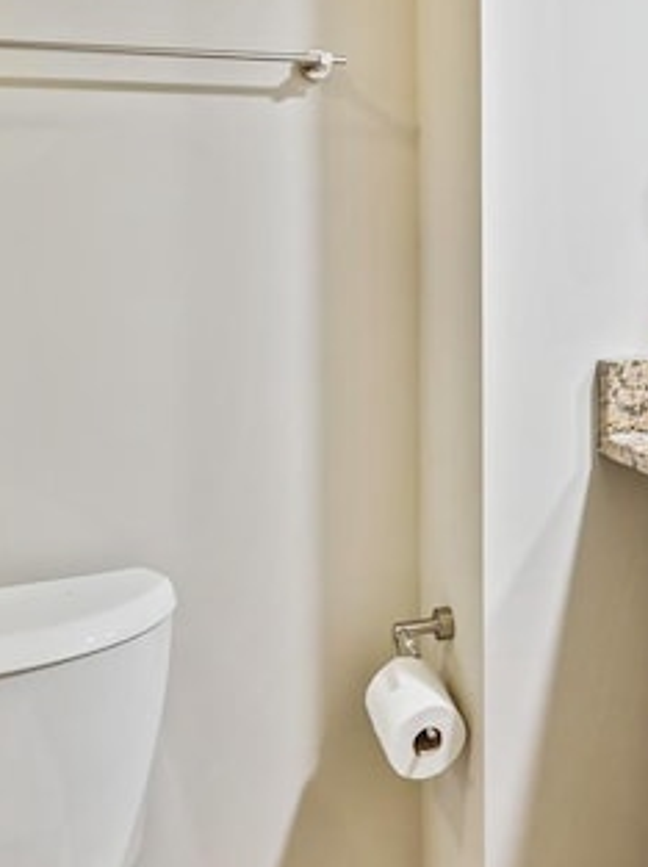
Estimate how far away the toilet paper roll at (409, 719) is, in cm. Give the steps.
Opposite edges: (387, 661), (443, 774)
Physical span ≈ 17.3 cm
Span in pixels = √((443 - 387)² + (774 - 661)²) = 126 px
Focal length ≈ 1090 px
Distance from the camera = focal length · physical span / span in pixels = 1090 · 17.3 / 126 = 149.7 cm
